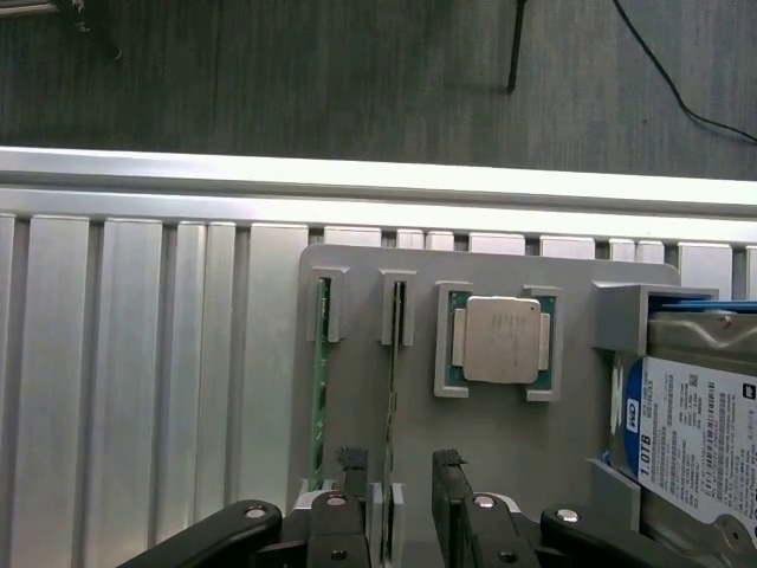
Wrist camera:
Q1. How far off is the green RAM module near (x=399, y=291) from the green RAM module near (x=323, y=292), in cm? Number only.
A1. 3.6

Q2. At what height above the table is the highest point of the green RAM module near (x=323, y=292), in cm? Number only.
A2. 2.8

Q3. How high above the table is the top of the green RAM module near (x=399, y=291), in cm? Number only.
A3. 3.0

